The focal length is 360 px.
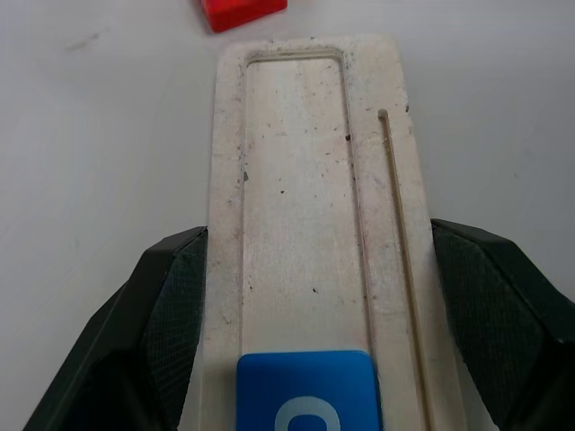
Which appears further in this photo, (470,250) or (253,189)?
(253,189)

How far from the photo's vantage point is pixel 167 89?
121 mm

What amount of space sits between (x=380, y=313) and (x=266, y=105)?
75mm

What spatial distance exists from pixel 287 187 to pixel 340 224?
0.064 feet

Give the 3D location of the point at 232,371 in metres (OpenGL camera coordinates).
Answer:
(-0.014, -0.038, -0.087)

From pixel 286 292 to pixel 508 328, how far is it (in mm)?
52

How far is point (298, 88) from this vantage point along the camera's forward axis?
11.9 cm

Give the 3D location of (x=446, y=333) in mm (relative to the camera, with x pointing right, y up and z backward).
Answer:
(39, -28, -85)

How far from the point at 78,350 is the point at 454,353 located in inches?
3.17

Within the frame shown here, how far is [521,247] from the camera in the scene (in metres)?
0.096

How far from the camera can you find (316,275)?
9.7 centimetres

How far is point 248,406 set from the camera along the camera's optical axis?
0.080m

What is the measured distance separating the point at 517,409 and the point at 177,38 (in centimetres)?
14.8

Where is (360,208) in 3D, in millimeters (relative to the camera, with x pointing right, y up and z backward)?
(21, 3, -100)

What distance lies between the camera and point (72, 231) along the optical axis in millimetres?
105

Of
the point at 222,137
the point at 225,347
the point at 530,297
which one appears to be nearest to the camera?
the point at 530,297

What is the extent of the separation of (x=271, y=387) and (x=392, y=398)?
2.8 centimetres

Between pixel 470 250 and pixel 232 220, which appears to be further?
pixel 232 220

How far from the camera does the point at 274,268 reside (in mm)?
98

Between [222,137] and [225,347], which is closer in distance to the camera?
[225,347]

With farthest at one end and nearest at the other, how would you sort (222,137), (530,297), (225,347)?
(222,137) > (225,347) > (530,297)

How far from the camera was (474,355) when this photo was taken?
0.076 metres

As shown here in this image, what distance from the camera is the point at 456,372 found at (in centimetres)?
8.2
